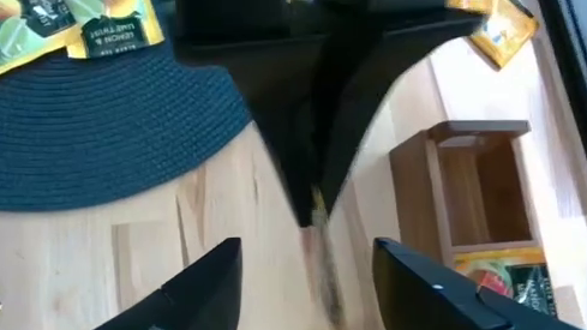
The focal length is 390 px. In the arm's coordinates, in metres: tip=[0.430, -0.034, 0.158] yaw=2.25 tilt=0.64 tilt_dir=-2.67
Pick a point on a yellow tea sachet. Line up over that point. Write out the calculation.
Yellow tea sachet: at (114, 13)
Where the gripper would land: (255, 281)
Offset right in the image ≈ -0.108 m
Offset up in the image ≈ 0.188 m
Image right, in the arm's axes = (cos(yaw), sin(yaw)) = (cos(2.25), sin(2.25)) = (-0.628, 0.778)
Image up, in the arm's axes = (-sin(yaw), cos(yaw)) = (-0.778, -0.628)
Move = offset right · image right + offset up · image up = -0.108 · (-0.628, 0.778) + 0.188 · (-0.778, -0.628) = (-0.078, -0.202) m
New position = tip + move = (0.430, -0.034) + (-0.078, -0.202) = (0.352, -0.236) m
Length of the move = √((-0.078)² + (-0.202)²) = 0.217 m
Lined up before the move (within 0.02 m)? 0.217 ≥ 0.02, so no
